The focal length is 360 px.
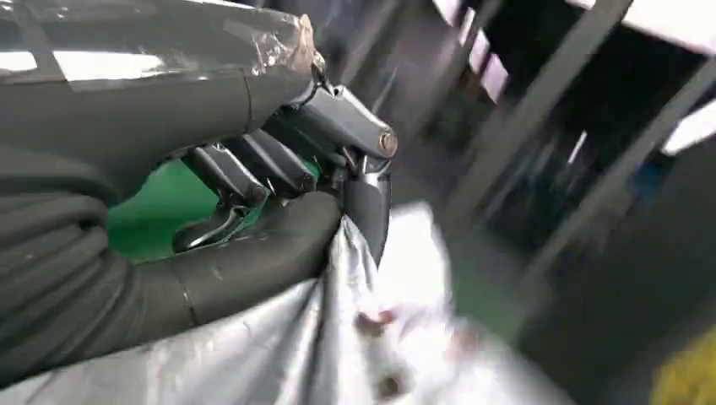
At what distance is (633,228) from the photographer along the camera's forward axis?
7.77 inches

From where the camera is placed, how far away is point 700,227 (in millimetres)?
183

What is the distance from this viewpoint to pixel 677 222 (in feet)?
0.614

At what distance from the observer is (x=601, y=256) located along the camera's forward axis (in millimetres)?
206
